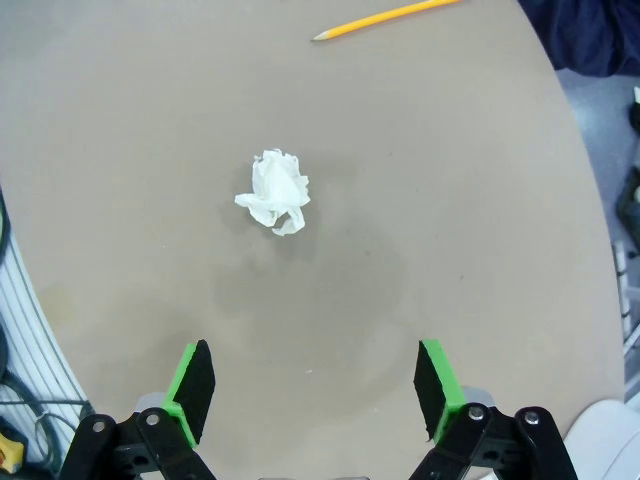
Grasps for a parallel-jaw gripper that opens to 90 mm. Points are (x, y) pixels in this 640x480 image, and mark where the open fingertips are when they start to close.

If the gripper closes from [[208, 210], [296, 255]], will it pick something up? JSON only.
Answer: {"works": false, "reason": "slips"}

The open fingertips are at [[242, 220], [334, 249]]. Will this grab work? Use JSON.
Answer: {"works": false, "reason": "slips"}

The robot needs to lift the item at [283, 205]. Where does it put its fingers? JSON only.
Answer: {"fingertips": [[241, 223], [314, 162]]}

